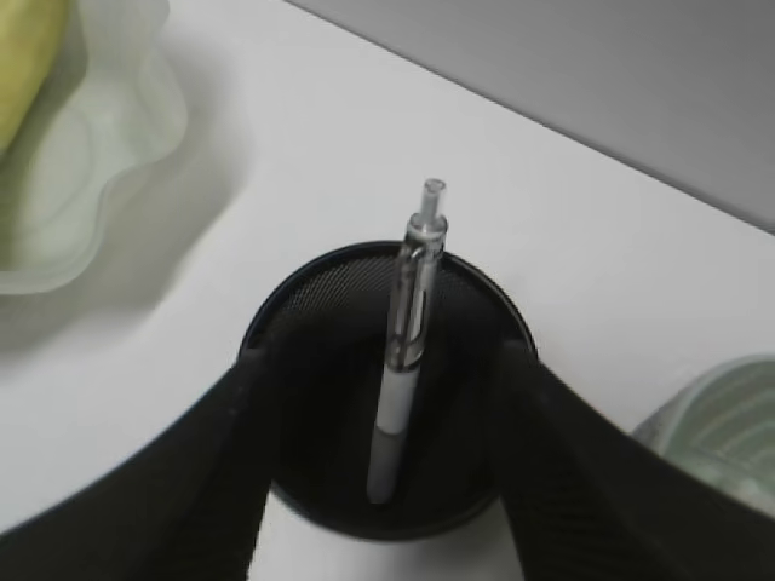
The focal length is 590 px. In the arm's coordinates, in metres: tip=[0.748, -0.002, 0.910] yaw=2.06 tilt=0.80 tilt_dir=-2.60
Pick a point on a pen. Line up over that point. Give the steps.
Pen: pixel (407, 352)
Going straight down, the gripper lands at: (391, 421)
Error right in the picture ≈ 0.005 m
Error up in the picture ≈ 0.016 m
Picture right, in the arm's axes = (cos(yaw), sin(yaw)) = (cos(2.06), sin(2.06)) = (-0.470, 0.883)
Picture up, in the arm's axes = (-sin(yaw), cos(yaw)) = (-0.883, -0.470)
Move = error right × picture right + error up × picture up = 0.005 × (-0.470, 0.883) + 0.016 × (-0.883, -0.470) = (-0.016, -0.003) m
Goal = tip + move = (0.748, -0.002) + (-0.016, -0.003) = (0.732, -0.005) m
Length of the move = √((-0.016)² + (-0.003)²) = 0.016 m
Lined up already (within 0.02 m)? 0.016 < 0.02, so yes
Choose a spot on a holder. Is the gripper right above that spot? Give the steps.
Holder: pixel (273, 326)
Going straight down, the gripper lands at: (391, 421)
Error right in the picture ≈ -0.035 m
Error up in the picture ≈ 0.029 m
Picture right, in the arm's axes = (cos(yaw), sin(yaw)) = (cos(2.06), sin(2.06)) = (-0.470, 0.883)
Picture up, in the arm's axes = (-sin(yaw), cos(yaw)) = (-0.883, -0.470)
Move = error right × picture right + error up × picture up = -0.035 × (-0.470, 0.883) + 0.029 × (-0.883, -0.470) = (-0.009, -0.045) m
Goal = tip + move = (0.748, -0.002) + (-0.009, -0.045) = (0.739, -0.047) m
Length of the move = √((-0.009)² + (-0.045)²) = 0.046 m
Lined up (within 0.02 m)? 0.046 ≥ 0.02, so no
